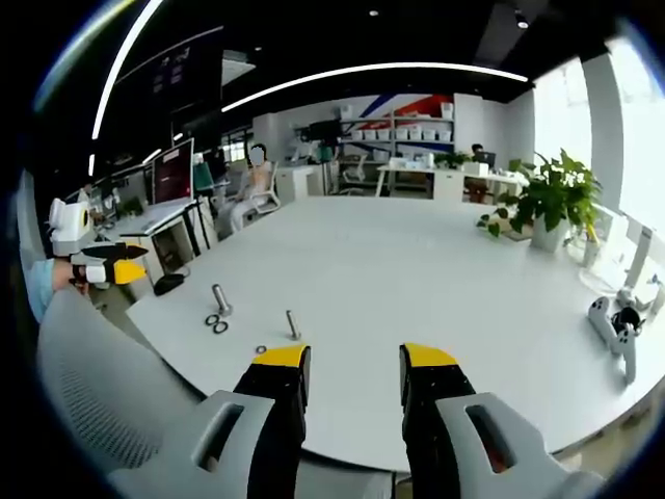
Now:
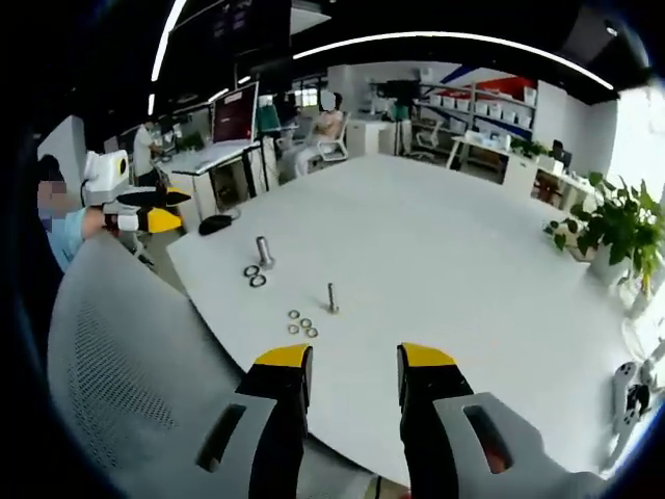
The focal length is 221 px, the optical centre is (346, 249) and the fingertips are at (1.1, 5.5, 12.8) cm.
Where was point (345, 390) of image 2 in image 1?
[328, 403]
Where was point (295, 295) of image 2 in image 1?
[258, 333]
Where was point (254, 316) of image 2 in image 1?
[223, 359]
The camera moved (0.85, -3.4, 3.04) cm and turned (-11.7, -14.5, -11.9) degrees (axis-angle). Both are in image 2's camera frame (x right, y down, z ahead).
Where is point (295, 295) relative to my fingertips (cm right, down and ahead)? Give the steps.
Same point in image 1: (258, 333)
Lens distortion: too large to triangulate
Estimated depth ≈ 37.2 cm
Right of the camera ≈ -8.9 cm
Down from the camera ≈ 8.0 cm
Offset = (right, down, depth) − fingertips = (-8.9, 8.0, 37.2) − (1.1, 5.5, 12.8) = (-10.0, 2.5, 24.4) cm
Between the fingers? no
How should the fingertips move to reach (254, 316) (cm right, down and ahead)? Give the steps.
Same point in image 1: (223, 359)
Lens distortion: too large to triangulate
Estimated depth ≈ 33.3 cm
Right of the camera ≈ -15.4 cm
Down from the camera ≈ 11.2 cm
Offset = (right, down, depth) − fingertips = (-15.4, 11.2, 33.3) − (1.1, 5.5, 12.8) = (-16.5, 5.7, 20.5) cm
Between the fingers? no
